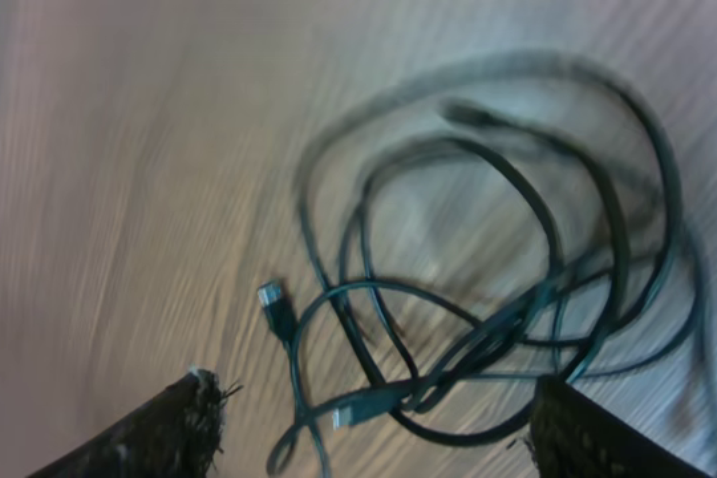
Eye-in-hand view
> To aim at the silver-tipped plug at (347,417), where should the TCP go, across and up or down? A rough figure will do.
Left by 0.02 metres, then down by 0.16 metres.
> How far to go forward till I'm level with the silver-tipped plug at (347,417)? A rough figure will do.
Around 0.14 metres.
